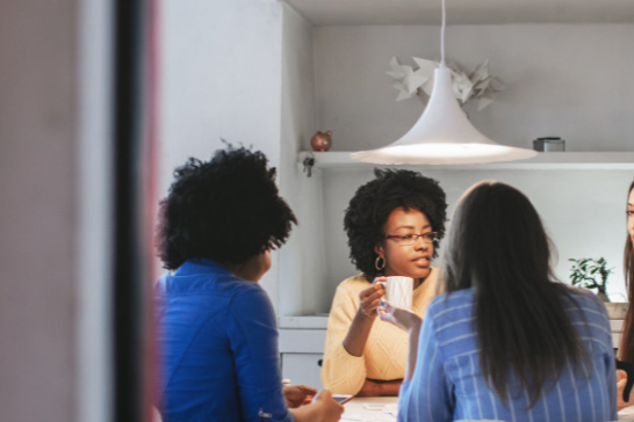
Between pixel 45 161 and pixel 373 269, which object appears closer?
pixel 45 161

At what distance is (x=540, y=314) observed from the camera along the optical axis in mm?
1688

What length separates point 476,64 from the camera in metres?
4.32

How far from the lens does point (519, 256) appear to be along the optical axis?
1756 millimetres

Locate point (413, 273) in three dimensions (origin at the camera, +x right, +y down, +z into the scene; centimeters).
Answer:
(32, 20, 299)

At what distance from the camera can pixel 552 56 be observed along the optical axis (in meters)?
4.27

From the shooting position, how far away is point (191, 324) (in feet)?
6.14

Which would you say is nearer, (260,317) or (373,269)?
(260,317)

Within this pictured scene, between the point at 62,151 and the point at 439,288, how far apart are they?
154cm

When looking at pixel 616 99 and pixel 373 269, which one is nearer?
pixel 373 269

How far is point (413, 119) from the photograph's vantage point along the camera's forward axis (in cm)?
438

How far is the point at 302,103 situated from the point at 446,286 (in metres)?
2.54

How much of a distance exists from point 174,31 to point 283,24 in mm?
534

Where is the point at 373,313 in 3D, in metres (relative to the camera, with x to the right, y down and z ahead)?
(0.16, 0.28, 2.50)

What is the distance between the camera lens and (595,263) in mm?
4102

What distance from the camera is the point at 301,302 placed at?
13.2ft

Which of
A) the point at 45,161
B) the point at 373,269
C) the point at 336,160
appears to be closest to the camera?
the point at 45,161

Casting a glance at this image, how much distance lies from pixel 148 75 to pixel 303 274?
3667mm

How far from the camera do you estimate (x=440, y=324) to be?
176 centimetres

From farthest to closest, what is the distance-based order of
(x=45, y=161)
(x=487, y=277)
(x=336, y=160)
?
(x=336, y=160) > (x=487, y=277) > (x=45, y=161)

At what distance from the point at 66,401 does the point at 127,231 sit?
0.08 meters

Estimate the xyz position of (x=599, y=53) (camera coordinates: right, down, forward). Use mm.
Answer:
(1310, -726, 4233)

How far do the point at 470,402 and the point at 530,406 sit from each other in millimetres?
113
